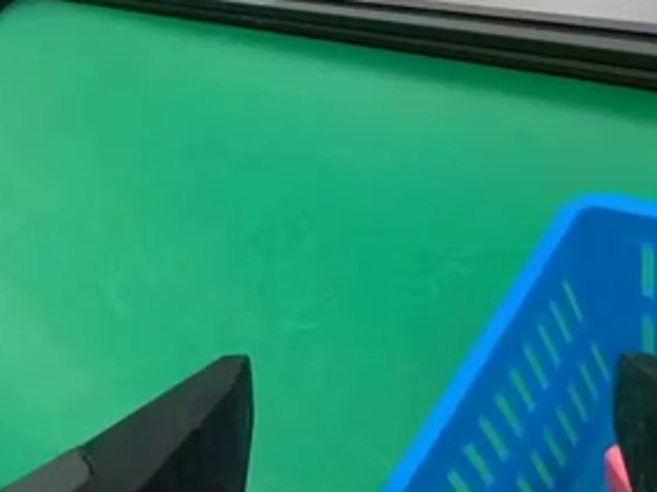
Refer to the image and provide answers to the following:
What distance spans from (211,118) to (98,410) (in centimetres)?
17.5

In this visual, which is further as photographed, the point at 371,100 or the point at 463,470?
the point at 371,100

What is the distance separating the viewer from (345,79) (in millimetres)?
369

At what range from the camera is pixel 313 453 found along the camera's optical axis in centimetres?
22.4

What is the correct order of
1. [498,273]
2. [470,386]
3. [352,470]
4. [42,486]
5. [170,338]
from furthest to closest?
1. [170,338]
2. [498,273]
3. [352,470]
4. [470,386]
5. [42,486]

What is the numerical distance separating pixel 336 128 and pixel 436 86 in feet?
0.160

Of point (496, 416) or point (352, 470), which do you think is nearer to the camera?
point (496, 416)

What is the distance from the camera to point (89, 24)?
0.554 m

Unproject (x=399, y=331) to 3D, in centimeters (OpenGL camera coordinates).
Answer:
(2.4, -2.8, -24.6)

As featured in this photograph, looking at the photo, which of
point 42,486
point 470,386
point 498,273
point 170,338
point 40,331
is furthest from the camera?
point 40,331

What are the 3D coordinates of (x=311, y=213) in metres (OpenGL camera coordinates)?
(-0.007, 0.013, -0.307)

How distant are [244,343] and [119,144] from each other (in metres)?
0.187

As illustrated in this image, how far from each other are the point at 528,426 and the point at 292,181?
184 millimetres

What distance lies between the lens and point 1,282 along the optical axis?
35.6 cm

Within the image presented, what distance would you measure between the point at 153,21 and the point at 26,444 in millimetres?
330

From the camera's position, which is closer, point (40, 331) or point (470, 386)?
point (470, 386)

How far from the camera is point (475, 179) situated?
284mm

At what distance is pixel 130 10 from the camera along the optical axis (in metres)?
0.541

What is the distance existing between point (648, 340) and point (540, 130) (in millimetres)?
122

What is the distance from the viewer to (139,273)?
321mm

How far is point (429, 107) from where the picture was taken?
32.8 centimetres

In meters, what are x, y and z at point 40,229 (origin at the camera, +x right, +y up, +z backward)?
(-0.143, 0.008, -0.377)

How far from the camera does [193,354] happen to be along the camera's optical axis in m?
0.275
